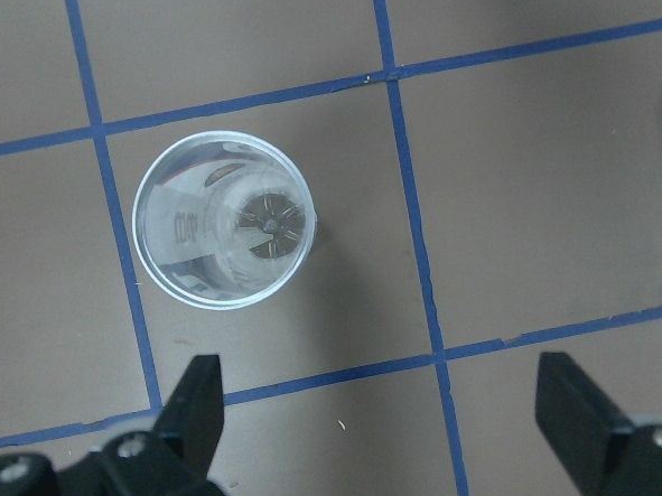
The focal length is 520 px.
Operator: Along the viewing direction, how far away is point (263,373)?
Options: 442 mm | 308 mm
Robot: 442 mm
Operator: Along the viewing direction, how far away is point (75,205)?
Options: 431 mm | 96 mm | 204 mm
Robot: 431 mm
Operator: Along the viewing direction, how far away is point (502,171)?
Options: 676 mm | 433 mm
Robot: 433 mm
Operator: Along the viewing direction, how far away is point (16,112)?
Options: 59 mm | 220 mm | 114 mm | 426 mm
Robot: 426 mm
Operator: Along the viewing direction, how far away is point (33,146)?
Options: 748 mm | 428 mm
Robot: 428 mm
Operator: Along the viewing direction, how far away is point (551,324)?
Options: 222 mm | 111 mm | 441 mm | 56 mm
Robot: 441 mm
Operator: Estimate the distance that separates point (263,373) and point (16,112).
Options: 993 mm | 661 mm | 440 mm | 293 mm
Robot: 293 mm
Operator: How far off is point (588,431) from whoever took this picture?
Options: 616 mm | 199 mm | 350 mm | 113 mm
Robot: 113 mm
